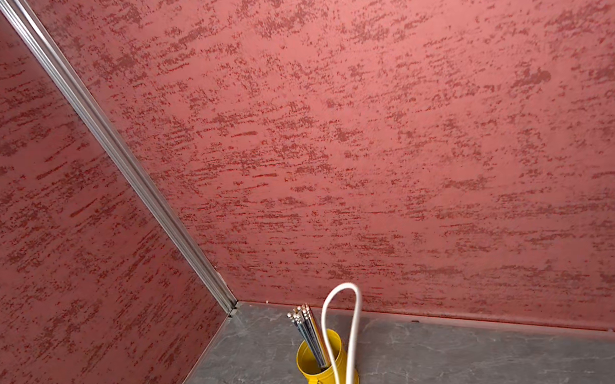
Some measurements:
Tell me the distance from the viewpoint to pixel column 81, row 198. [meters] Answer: Its depth is about 0.785 meters.
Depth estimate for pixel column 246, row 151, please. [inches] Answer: Looks like 27.1 inches.
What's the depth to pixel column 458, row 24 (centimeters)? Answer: That's 41.8 centimeters.
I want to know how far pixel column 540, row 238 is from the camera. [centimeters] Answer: Approximately 51.7 centimeters.
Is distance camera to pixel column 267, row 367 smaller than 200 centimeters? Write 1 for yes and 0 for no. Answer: 1
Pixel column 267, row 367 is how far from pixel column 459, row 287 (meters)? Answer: Somewhere around 0.481 meters.
